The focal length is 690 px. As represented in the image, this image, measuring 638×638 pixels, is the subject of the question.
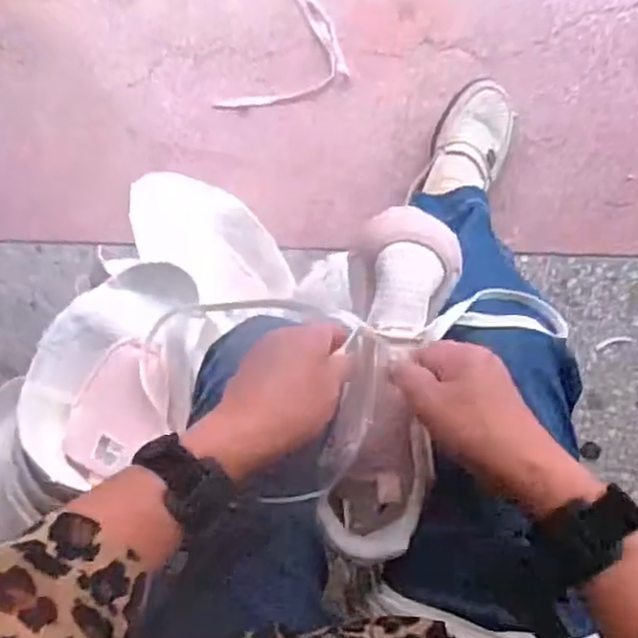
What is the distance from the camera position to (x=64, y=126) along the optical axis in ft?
3.277

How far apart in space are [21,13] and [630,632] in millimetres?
1060

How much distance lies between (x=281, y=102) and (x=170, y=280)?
0.457 m

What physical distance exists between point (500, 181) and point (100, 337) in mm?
593

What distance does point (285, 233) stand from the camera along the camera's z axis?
0.947m

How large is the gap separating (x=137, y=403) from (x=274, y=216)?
422mm

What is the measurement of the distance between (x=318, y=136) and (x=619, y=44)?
1.349ft

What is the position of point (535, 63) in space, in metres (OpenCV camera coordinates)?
(0.276, -0.317, 1.007)

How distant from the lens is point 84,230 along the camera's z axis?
992 mm

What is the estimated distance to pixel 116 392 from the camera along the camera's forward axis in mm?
594

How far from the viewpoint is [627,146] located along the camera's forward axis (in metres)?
0.986

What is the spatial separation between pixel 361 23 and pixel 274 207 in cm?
26.3

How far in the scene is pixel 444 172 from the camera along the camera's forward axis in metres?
0.880

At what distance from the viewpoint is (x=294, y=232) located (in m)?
0.946

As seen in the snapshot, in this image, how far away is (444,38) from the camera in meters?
1.003

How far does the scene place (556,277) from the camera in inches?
37.28

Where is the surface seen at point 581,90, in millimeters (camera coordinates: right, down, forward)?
(334, -281, 1001)

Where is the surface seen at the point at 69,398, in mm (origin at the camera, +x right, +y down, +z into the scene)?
(-224, 73, 598)
